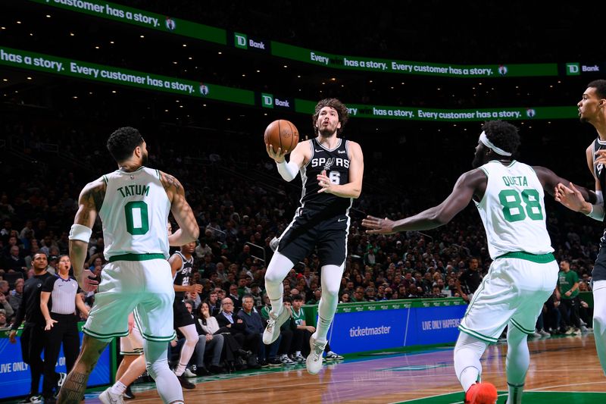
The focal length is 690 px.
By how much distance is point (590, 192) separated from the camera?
5.84 m

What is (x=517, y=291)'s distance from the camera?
197 inches

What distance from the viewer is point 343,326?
16.2 m

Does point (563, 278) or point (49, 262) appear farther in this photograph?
point (563, 278)

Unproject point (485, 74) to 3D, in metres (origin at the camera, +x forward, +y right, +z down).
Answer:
(36.50, 9.65, -6.71)

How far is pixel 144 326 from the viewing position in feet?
17.4

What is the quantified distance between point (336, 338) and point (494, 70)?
24.8m

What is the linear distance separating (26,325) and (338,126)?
5.74 meters

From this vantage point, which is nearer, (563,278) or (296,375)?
(296,375)

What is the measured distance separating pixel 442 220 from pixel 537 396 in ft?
14.4

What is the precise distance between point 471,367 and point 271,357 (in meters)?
9.64

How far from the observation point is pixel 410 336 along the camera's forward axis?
59.3 ft

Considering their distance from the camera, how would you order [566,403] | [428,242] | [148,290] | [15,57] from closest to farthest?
[148,290] < [566,403] < [15,57] < [428,242]

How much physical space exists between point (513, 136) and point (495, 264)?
3.28 ft

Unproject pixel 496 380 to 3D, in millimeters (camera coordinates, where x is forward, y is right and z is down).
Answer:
(9680, 2707, 2501)

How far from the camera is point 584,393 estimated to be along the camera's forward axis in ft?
27.7

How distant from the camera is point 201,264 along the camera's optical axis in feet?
60.2

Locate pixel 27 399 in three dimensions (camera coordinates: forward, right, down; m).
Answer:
(10.09, -4.01, 2.87)

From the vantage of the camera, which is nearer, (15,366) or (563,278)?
(15,366)

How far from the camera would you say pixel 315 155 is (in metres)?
7.35

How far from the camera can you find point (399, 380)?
10.9 m

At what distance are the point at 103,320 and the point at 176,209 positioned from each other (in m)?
1.02

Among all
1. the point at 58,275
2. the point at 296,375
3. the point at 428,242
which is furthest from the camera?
the point at 428,242
